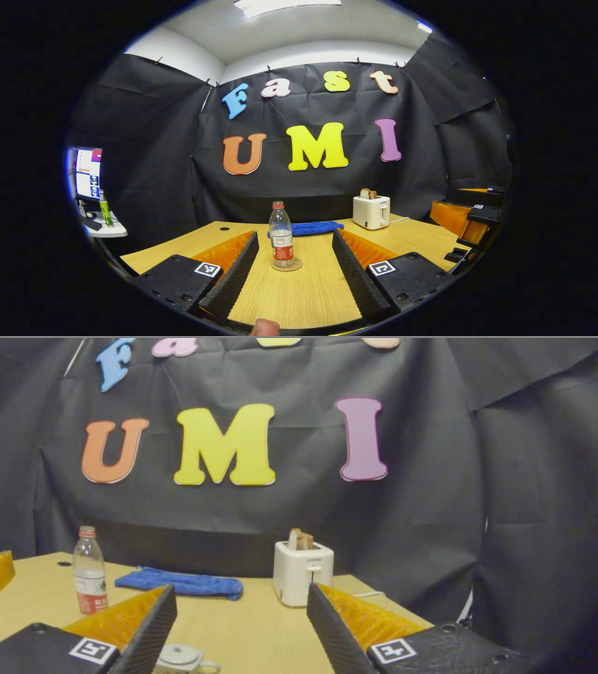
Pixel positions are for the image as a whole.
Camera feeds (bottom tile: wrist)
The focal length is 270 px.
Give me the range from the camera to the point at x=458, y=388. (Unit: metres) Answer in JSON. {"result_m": 0.777}
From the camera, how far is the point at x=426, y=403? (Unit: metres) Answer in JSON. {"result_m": 0.799}
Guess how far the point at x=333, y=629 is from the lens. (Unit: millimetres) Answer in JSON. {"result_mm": 111}
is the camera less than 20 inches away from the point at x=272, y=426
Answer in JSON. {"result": false}
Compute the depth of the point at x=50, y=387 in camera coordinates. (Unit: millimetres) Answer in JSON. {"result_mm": 731}
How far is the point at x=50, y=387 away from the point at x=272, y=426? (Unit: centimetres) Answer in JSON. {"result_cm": 123.4}
